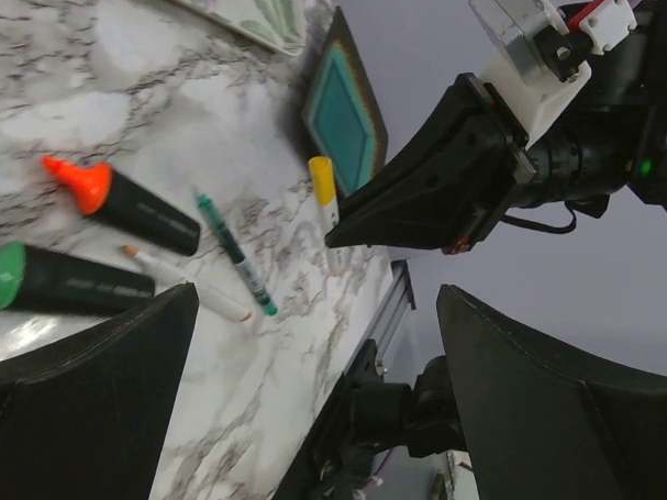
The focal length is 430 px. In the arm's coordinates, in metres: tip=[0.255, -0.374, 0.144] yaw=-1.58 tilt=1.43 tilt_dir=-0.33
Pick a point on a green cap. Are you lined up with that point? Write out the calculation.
Green cap: at (3, 266)
Spot straight below the gripper: (88, 318)
Gap right in the image ≈ -0.041 m
Gap up in the image ≈ 0.013 m
Image right, in the arm's axes = (cos(yaw), sin(yaw)) = (cos(-1.58), sin(-1.58)) = (-0.009, -1.000)
Image up, in the arm's axes = (-sin(yaw), cos(yaw)) = (1.000, -0.009)
Move = gap right × image right + gap up × image up = -0.041 × (-0.009, -1.000) + 0.013 × (1.000, -0.009) = (0.013, 0.041) m
Goal = tip + move = (0.255, -0.374) + (0.013, 0.041) = (0.268, -0.333) m
Distance to move = √(0.013² + 0.041²) = 0.043 m
Lined up (within 0.02 m)? 0.043 ≥ 0.02, so no
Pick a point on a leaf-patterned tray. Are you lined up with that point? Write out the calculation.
Leaf-patterned tray: at (257, 4)
Spot straight below the gripper: (88, 318)
Gap right in the image ≈ 0.098 m
Gap up in the image ≈ 0.287 m
Image right, in the arm's axes = (cos(yaw), sin(yaw)) = (cos(-1.58), sin(-1.58)) = (-0.009, -1.000)
Image up, in the arm's axes = (-sin(yaw), cos(yaw)) = (1.000, -0.009)
Move = gap right × image right + gap up × image up = 0.098 × (-0.009, -1.000) + 0.287 × (1.000, -0.009) = (0.286, -0.101) m
Goal = tip + move = (0.255, -0.374) + (0.286, -0.101) = (0.541, -0.475) m
Distance to move = √(0.286² + (-0.101)²) = 0.303 m
Lined up (within 0.02 m)? 0.303 ≥ 0.02, so no
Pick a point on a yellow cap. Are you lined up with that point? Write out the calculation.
Yellow cap: at (321, 165)
Spot straight below the gripper: (88, 318)
Gap right in the image ≈ 0.054 m
Gap up in the image ≈ 0.086 m
Image right, in the arm's axes = (cos(yaw), sin(yaw)) = (cos(-1.58), sin(-1.58)) = (-0.009, -1.000)
Image up, in the arm's axes = (-sin(yaw), cos(yaw)) = (1.000, -0.009)
Move = gap right × image right + gap up × image up = 0.054 × (-0.009, -1.000) + 0.086 × (1.000, -0.009) = (0.086, -0.055) m
Goal = tip + move = (0.255, -0.374) + (0.086, -0.055) = (0.341, -0.429) m
Distance to move = √(0.086² + (-0.055)²) = 0.102 m
Lined up (within 0.02 m)? 0.102 ≥ 0.02, so no
